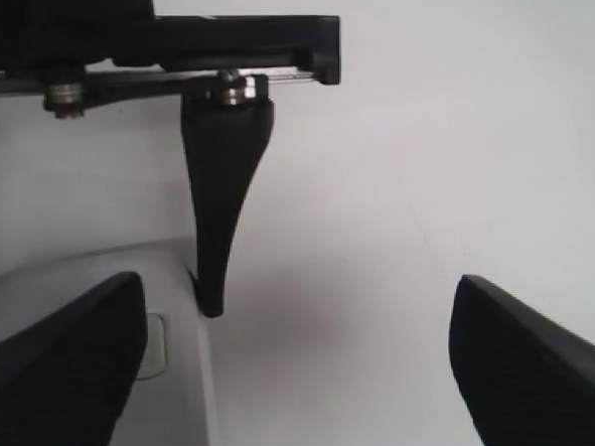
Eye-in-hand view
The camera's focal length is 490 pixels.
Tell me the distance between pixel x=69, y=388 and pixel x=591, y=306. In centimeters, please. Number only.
18.2
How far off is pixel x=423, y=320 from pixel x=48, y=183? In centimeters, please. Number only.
15.9
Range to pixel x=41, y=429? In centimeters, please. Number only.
7.7
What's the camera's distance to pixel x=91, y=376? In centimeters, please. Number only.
9.5
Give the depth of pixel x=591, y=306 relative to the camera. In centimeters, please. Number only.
19.1
